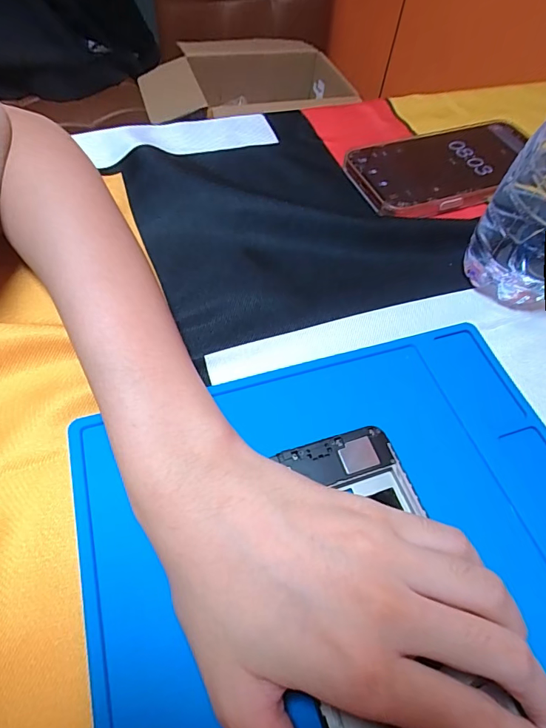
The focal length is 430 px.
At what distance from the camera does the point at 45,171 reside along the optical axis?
0.758ft

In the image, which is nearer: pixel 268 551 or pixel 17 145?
pixel 268 551

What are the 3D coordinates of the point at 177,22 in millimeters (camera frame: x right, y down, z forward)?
(-208, -746, 943)

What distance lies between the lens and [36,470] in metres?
0.196

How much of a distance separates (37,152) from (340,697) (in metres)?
0.285

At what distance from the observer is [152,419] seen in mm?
170

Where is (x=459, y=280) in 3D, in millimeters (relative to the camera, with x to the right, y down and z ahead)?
(122, -54, 282)

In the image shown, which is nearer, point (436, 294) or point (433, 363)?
point (433, 363)

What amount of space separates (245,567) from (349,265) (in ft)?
0.640

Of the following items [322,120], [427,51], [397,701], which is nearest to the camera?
[397,701]

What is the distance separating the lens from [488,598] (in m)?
0.141

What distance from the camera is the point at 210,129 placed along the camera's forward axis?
366mm

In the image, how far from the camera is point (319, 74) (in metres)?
0.954

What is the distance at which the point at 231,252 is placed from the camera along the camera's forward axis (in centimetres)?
27.8

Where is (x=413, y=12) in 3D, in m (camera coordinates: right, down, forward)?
(0.293, -0.731, 0.899)

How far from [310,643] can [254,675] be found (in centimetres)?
2.2

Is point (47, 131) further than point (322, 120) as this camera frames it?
No

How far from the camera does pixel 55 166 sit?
236 mm

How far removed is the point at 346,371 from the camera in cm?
23.7

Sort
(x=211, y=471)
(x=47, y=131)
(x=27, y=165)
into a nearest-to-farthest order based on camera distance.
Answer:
(x=211, y=471) → (x=27, y=165) → (x=47, y=131)

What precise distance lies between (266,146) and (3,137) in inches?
7.82

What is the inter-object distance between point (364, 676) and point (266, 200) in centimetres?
26.8

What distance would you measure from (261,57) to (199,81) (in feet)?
0.457
